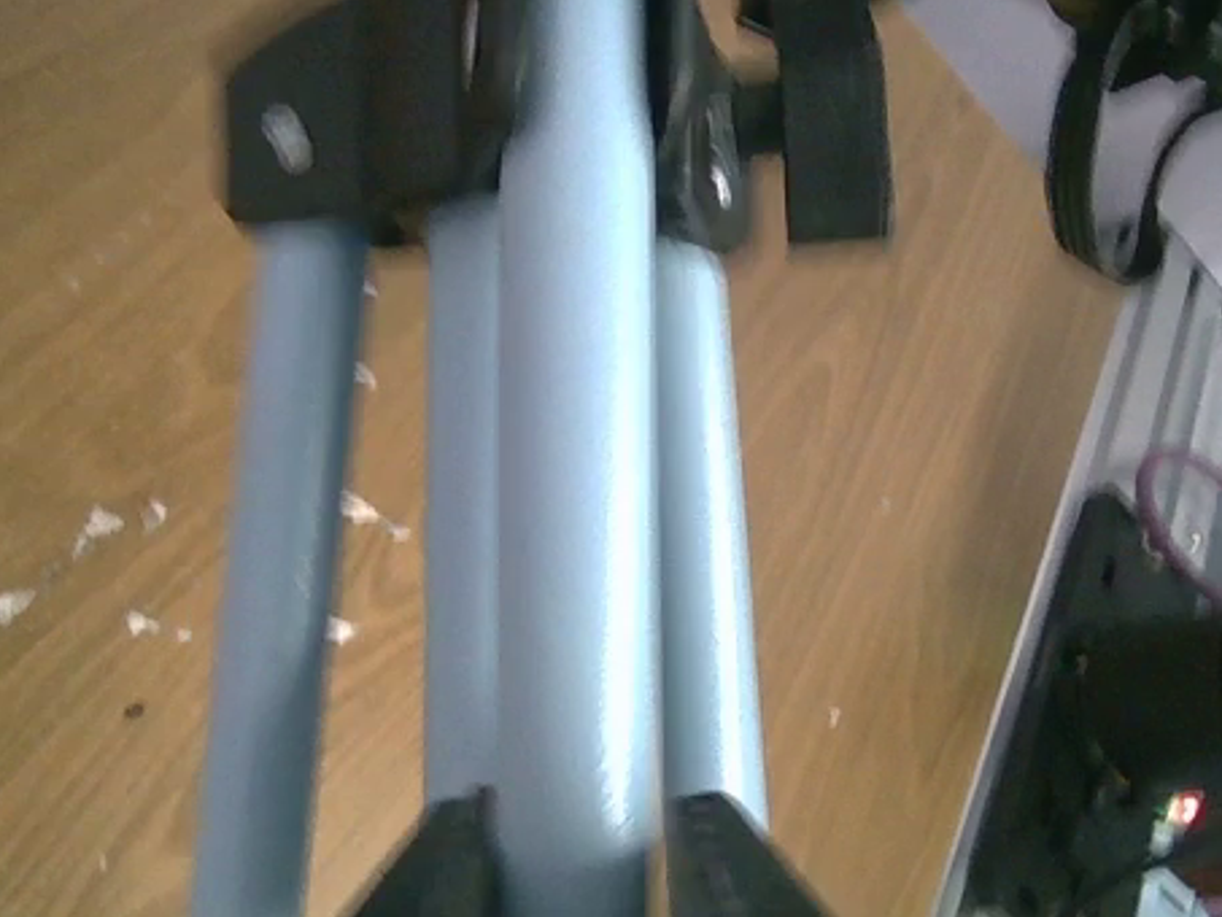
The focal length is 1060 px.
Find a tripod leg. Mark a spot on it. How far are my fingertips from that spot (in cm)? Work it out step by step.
Where the fingertips would meet: at (584, 860), depth: about 9.5 cm
Tripod leg: at (265, 710), depth: about 11.5 cm
Ahead = object depth - fingertip depth = 11.5 - 9.5 = 2.0 cm
Right of the fingertips: about -3.4 cm
Down from the fingertips: about -0.9 cm
Distance = sqrt(ahead^2 + right^2 + down^2) = sqrt(2.0^2 + (-3.4)^2 + (-0.9)^2) = 4.0 cm
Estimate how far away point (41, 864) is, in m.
0.21
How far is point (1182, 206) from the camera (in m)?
0.56
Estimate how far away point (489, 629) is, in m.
0.09
